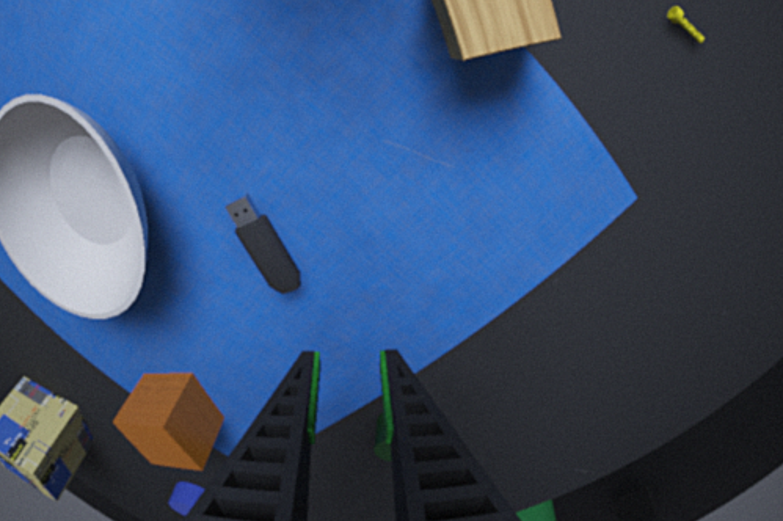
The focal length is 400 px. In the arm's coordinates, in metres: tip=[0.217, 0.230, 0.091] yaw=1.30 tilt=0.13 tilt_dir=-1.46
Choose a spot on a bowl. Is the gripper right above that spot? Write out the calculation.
Bowl: at (66, 206)
Going straight down, the gripper lands at: (367, 250)
Offset right in the picture ≈ -0.173 m
Offset up in the picture ≈ 0.021 m
Picture right, in the arm's axes = (cos(yaw), sin(yaw)) = (cos(1.30), sin(1.30)) = (0.267, 0.964)
Picture up, in the arm's axes = (-sin(yaw), cos(yaw)) = (-0.964, 0.267)
Move = offset right * picture right + offset up * picture up = -0.173 * (0.267, 0.964) + 0.021 * (-0.964, 0.267) = (-0.066, -0.161) m
New position = tip + move = (0.217, 0.230) + (-0.066, -0.161) = (0.151, 0.069) m
Length of the move = sqrt((-0.066)^2 + (-0.161)^2) = 0.174 m
Lined up (within 0.02 m)? 0.174 >= 0.02, so no
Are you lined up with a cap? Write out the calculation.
Cap: at (184, 496)
Going straight down, the gripper lands at: (367, 250)
Offset right in the picture ≈ -0.185 m
Offset up in the picture ≈ -0.298 m
Picture right, in the arm's axes = (cos(yaw), sin(yaw)) = (cos(1.30), sin(1.30)) = (0.267, 0.964)
Picture up, in the arm's axes = (-sin(yaw), cos(yaw)) = (-0.964, 0.267)
Move = offset right * picture right + offset up * picture up = -0.185 * (0.267, 0.964) + (-0.298) * (-0.964, 0.267) = (0.238, -0.258) m
New position = tip + move = (0.217, 0.230) + (0.238, -0.258) = (0.455, -0.028) m
Length of the move = sqrt(0.238^2 + (-0.258)^2) = 0.351 m
Lined up (within 0.02 m)? 0.351 >= 0.02, so no
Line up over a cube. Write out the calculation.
Cube: at (171, 419)
Going straight down, the gripper lands at: (367, 250)
Offset right in the picture ≈ -0.115 m
Offset up in the picture ≈ -0.105 m
Picture right, in the arm's axes = (cos(yaw), sin(yaw)) = (cos(1.30), sin(1.30)) = (0.267, 0.964)
Picture up, in the arm's axes = (-sin(yaw), cos(yaw)) = (-0.964, 0.267)
Move = offset right * picture right + offset up * picture up = -0.115 * (0.267, 0.964) + (-0.105) * (-0.964, 0.267) = (0.071, -0.139) m
New position = tip + move = (0.217, 0.230) + (0.071, -0.139) = (0.288, 0.091) m
Length of the move = sqrt(0.071^2 + (-0.139)^2) = 0.156 m
Lined up already (within 0.02 m)? 0.156 >= 0.02, so no
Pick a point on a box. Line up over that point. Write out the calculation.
Box: at (38, 437)
Going straight down, the gripper lands at: (367, 250)
Offset right in the picture ≈ -0.304 m
Offset up in the picture ≈ -0.194 m
Picture right, in the arm's axes = (cos(yaw), sin(yaw)) = (cos(1.30), sin(1.30)) = (0.267, 0.964)
Picture up, in the arm's axes = (-sin(yaw), cos(yaw)) = (-0.964, 0.267)
Move = offset right * picture right + offset up * picture up = -0.304 * (0.267, 0.964) + (-0.194) * (-0.964, 0.267) = (0.106, -0.345) m
New position = tip + move = (0.217, 0.230) + (0.106, -0.345) = (0.323, -0.115) m
Length of the move = sqrt(0.106^2 + (-0.345)^2) = 0.361 m
Lined up already (within 0.02 m)? 0.361 >= 0.02, so no
